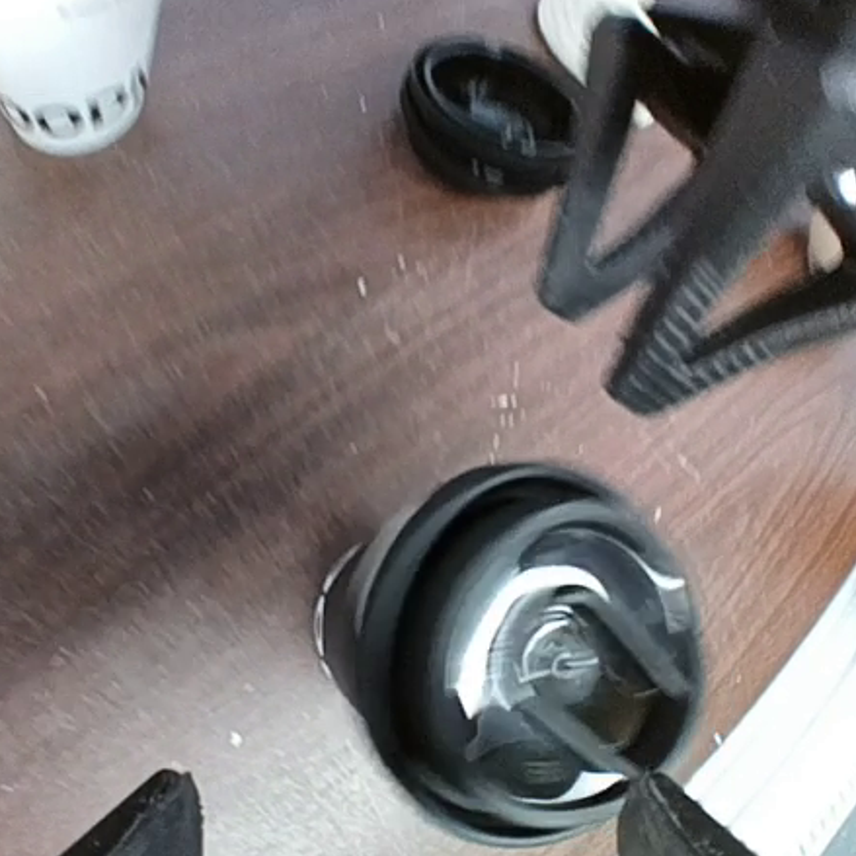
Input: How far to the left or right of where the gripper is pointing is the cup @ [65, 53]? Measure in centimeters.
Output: Left by 11.6 centimeters.
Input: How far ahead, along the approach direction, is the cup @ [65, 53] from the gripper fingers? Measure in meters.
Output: 0.146 meters.
